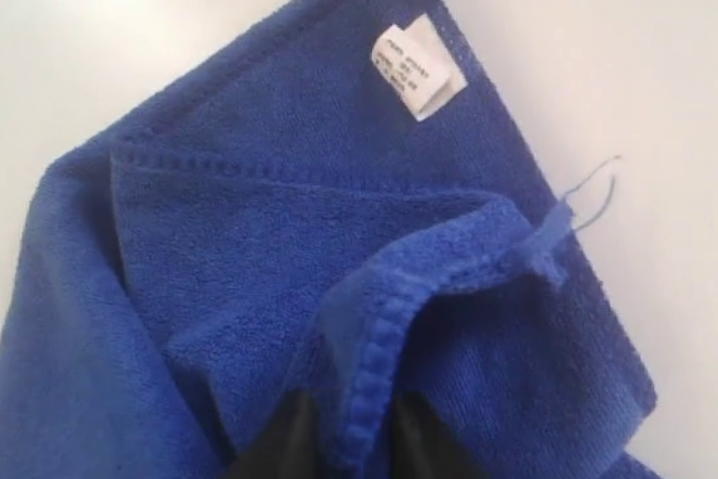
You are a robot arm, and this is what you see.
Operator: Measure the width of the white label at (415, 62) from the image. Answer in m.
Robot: 0.018
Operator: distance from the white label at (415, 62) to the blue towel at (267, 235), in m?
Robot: 0.068
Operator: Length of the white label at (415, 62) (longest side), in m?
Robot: 0.029
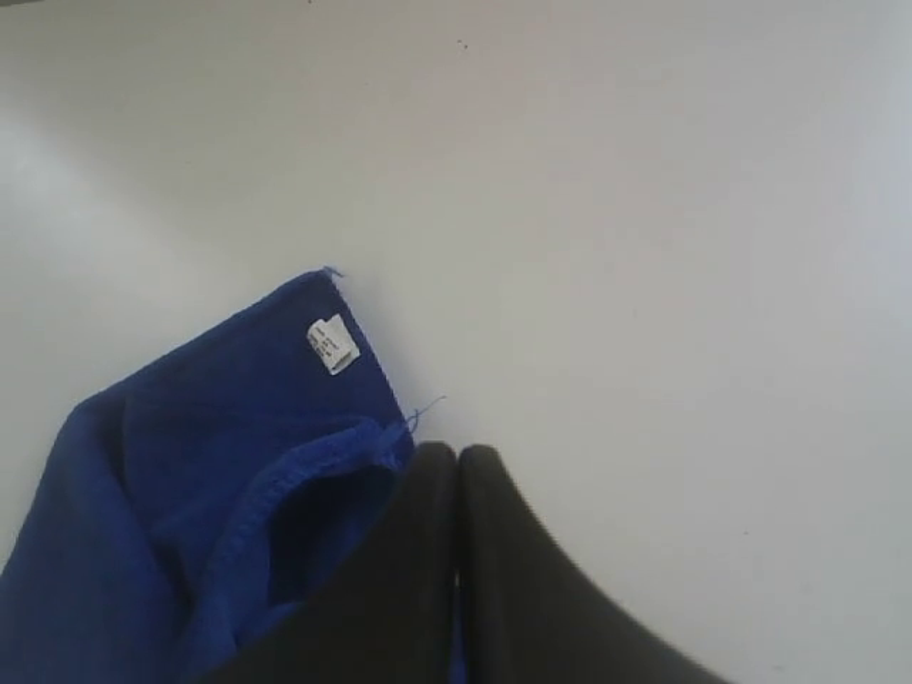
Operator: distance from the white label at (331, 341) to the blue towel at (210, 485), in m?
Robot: 0.085
